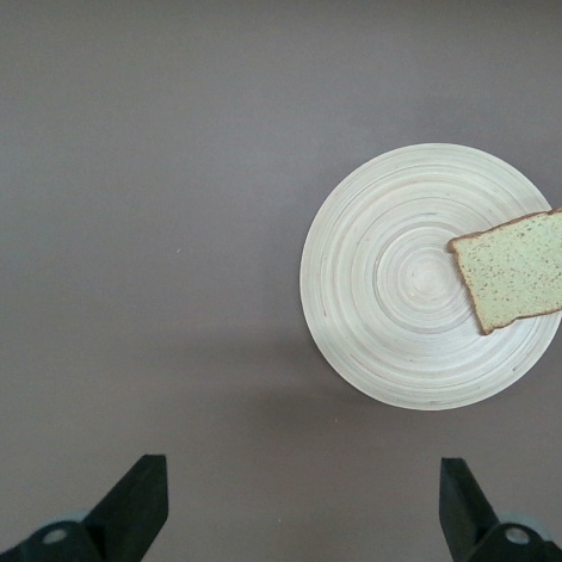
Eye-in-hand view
Q: Tell me the gap between the fingertips and the plate at (391, 319).
A: 389 mm
Q: How far would my fingertips travel in a straight line to get to the bread slice at (531, 265)?
A: 413 mm
